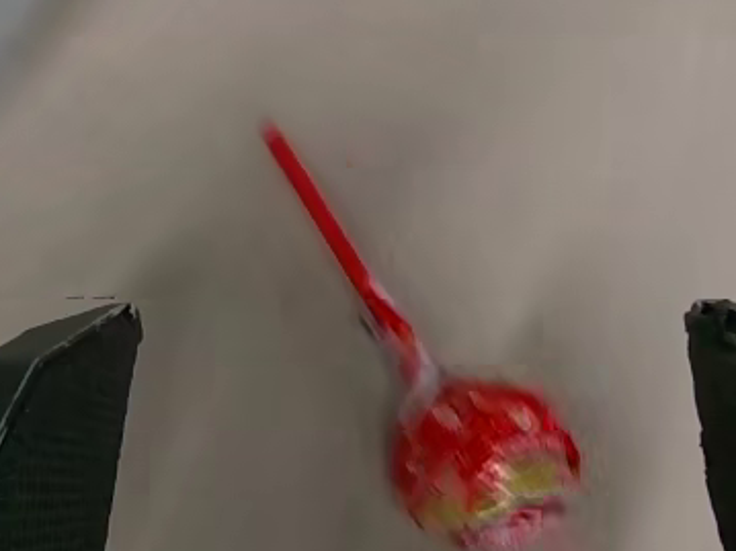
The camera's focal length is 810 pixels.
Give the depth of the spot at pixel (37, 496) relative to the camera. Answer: About 6.9 centimetres.
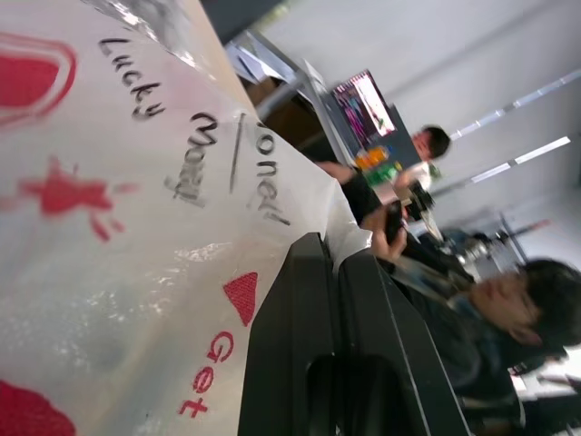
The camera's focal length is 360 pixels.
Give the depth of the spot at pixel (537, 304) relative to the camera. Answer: About 87.8 centimetres.
